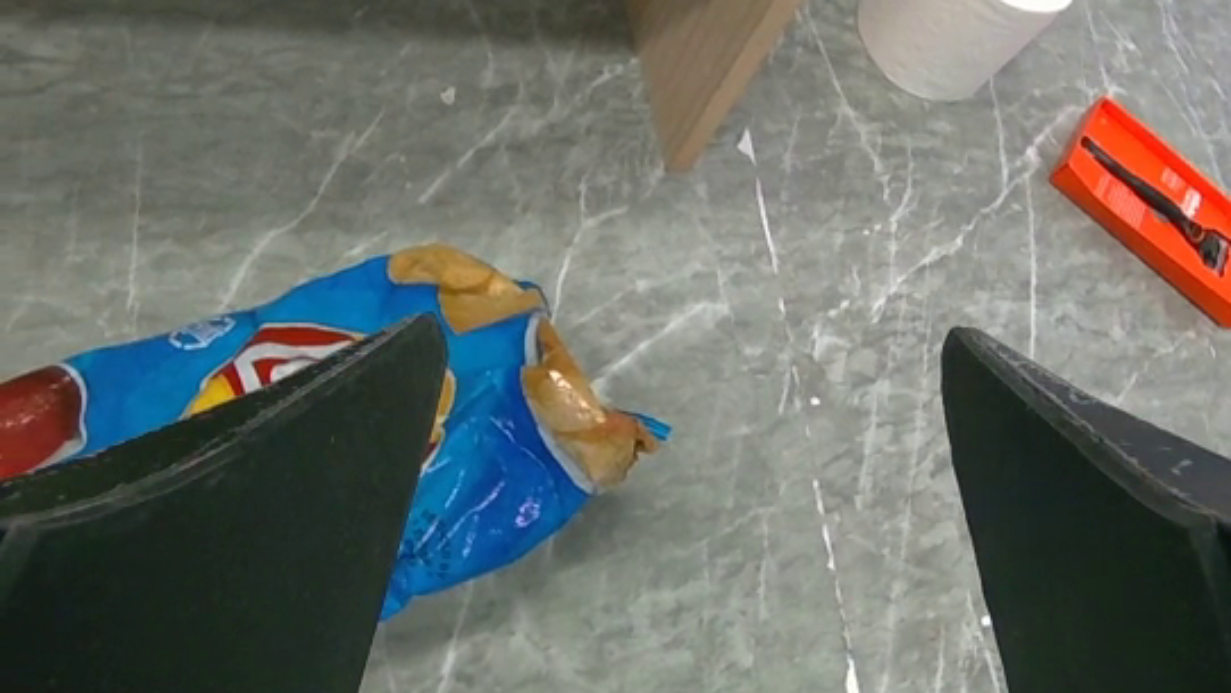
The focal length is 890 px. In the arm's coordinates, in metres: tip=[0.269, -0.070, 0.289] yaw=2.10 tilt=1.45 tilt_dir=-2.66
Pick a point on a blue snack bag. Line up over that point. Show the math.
Blue snack bag: at (528, 441)
Going straight down, the gripper lands at: (488, 567)
Error right in the picture ≈ 0.006 m
Error up in the picture ≈ 0.040 m
Picture right, in the arm's axes = (cos(yaw), sin(yaw)) = (cos(2.10), sin(2.10)) = (-0.505, 0.863)
Picture up, in the arm's axes = (-sin(yaw), cos(yaw)) = (-0.863, -0.505)
Move = error right × picture right + error up × picture up = 0.006 × (-0.505, 0.863) + 0.040 × (-0.863, -0.505) = (-0.038, -0.015) m
Target = tip + move = (0.269, -0.070) + (-0.038, -0.015) = (0.231, -0.085) m
Distance to move = √((-0.038)² + (-0.015)²) = 0.041 m
Lined up already (within 0.02 m)? 0.041 ≥ 0.02, so no
